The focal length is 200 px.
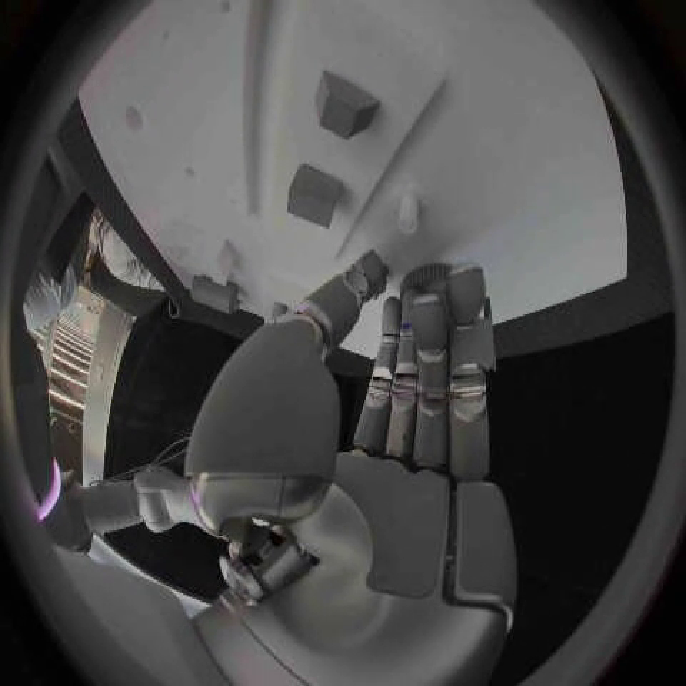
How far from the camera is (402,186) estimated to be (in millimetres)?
81

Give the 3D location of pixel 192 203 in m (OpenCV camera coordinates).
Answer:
(-0.111, -0.082, 0.102)

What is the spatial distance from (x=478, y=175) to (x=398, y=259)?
0.071 m

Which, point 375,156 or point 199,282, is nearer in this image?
point 375,156

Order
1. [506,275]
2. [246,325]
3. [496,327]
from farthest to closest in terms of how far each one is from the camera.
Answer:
1. [246,325]
2. [496,327]
3. [506,275]

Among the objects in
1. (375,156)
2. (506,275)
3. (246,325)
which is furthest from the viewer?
(246,325)

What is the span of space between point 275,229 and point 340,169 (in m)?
0.069

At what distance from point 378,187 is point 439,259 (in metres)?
0.059

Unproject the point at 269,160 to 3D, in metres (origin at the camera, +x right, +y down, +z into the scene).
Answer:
(-0.039, -0.076, 0.080)

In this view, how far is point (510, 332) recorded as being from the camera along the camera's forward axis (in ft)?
0.550

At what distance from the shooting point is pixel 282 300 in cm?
21.0

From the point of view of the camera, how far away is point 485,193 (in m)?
0.067

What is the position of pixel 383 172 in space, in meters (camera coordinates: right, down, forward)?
(0.018, -0.063, 0.074)

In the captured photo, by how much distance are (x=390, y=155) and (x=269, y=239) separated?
104 millimetres

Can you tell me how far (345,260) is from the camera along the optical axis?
14.2 centimetres

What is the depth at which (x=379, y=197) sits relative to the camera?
0.294 feet

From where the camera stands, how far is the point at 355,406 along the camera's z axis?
1.286 metres

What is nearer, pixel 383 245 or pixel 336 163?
pixel 336 163

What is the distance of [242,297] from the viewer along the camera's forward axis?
252 mm

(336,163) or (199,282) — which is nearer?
(336,163)

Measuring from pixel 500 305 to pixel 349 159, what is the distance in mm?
153

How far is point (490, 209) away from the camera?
0.238 feet

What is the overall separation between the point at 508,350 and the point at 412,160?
0.252 meters
